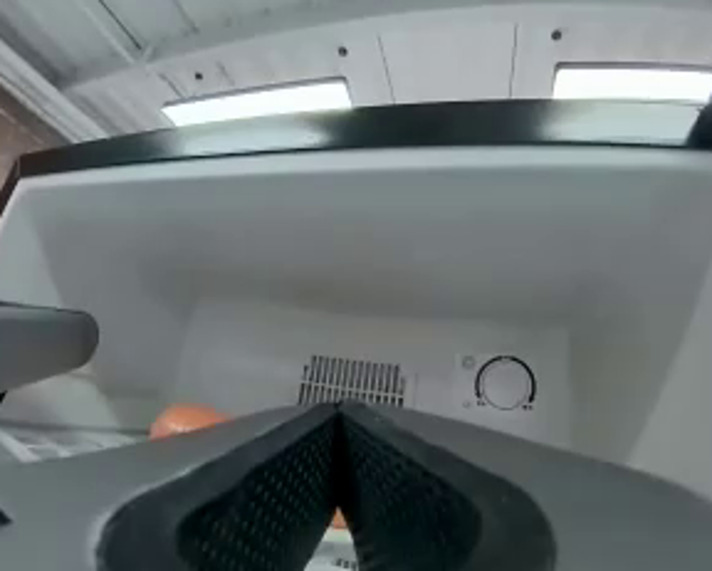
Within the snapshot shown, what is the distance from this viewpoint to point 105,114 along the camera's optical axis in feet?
7.976

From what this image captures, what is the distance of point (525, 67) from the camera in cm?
178.3

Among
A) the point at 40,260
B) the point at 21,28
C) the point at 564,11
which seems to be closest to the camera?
the point at 40,260

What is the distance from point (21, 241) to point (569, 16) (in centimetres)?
192.4

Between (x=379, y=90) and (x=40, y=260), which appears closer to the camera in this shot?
(x=40, y=260)

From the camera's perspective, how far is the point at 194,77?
210.7 cm

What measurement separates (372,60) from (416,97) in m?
0.409

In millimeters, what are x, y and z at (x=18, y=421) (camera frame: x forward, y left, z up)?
(184, 209, -95)

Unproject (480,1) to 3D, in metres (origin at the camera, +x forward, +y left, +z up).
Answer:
(1.298, -0.566, 1.212)

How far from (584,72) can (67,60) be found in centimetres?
323.9

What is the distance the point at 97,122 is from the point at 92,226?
331.1 centimetres

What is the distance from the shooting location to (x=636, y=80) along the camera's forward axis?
1.317m

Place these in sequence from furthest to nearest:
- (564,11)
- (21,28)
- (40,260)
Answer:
(21,28)
(564,11)
(40,260)

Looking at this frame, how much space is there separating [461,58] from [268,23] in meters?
1.078

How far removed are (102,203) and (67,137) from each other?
304.4 centimetres

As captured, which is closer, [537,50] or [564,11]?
[564,11]

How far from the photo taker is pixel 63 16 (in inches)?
61.88

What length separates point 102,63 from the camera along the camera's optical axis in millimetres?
1950

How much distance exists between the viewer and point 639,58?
1.530 metres

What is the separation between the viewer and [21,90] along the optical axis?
1727mm

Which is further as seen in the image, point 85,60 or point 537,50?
point 85,60

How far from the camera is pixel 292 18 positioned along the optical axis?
154.8 cm

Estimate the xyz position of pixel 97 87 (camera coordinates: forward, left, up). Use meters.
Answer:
(1.970, 1.762, 1.288)
